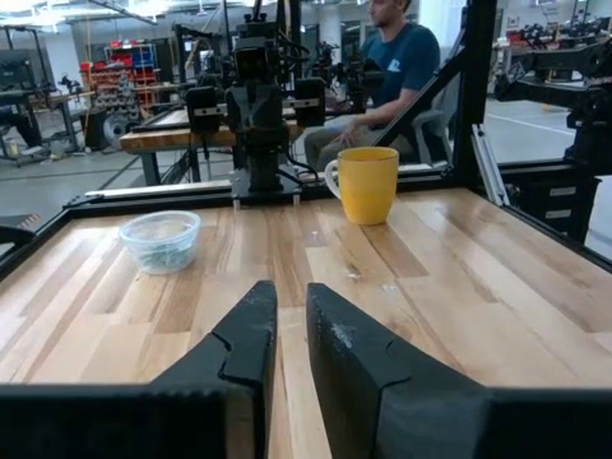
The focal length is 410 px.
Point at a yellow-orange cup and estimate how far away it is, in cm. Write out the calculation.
Pixel: (366, 165)
Edge pixels: (362, 148), (362, 225)
Apparent span = 225 - 148 = 77 px
Real span ≈ 11.5 cm
Depth = focal length · real span / apparent span = 410 · 11.5 / 77 = 61.2 cm
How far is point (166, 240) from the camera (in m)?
0.505
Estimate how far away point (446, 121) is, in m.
0.729
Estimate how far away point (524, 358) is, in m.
0.333
